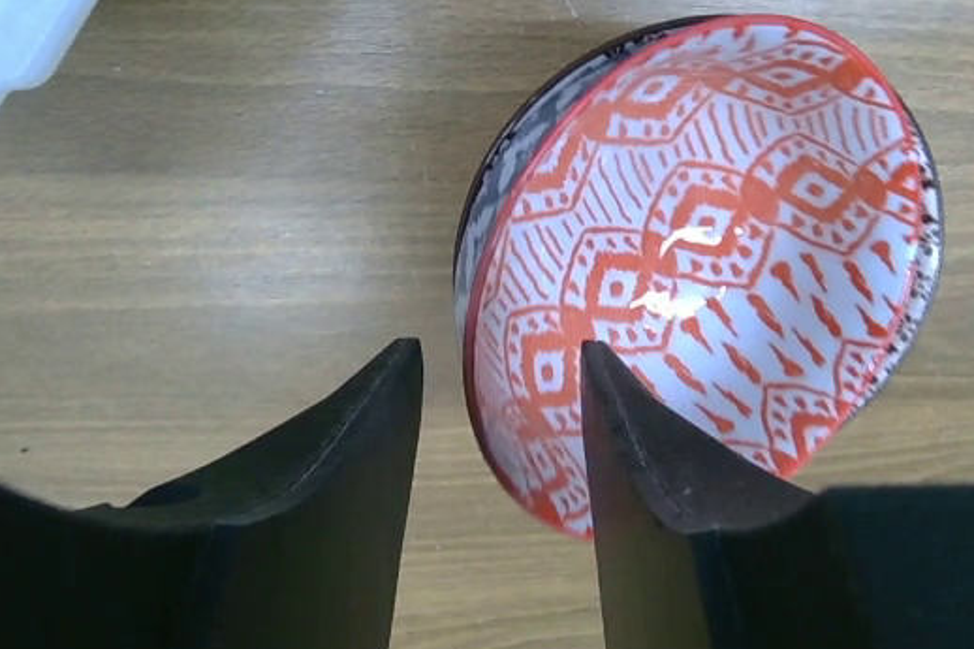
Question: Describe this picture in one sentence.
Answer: A red-orange and white patterned bowl sits tilted in a dark-rimmed bowl on a wooden surface, with two dark gripper fingers in front.

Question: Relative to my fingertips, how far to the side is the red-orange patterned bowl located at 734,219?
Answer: 6 cm to the right

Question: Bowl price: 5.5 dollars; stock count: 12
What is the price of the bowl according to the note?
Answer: The bowl's price is 5.5 dollars.

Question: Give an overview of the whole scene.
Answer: The camera looks down at a brown wood-grain surface where a brightly patterned bowl rests at an angle in a second bowl with a dark rim. Two dark gripper fingers reach in from the bottom, one of them overlapping the bowl. Part of a pale, whitish object shows in the upper left corner.

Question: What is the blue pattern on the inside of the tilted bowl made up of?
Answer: The pattern is red-orange, not blue, and it has diamonds, stripes and teardrop shapes.

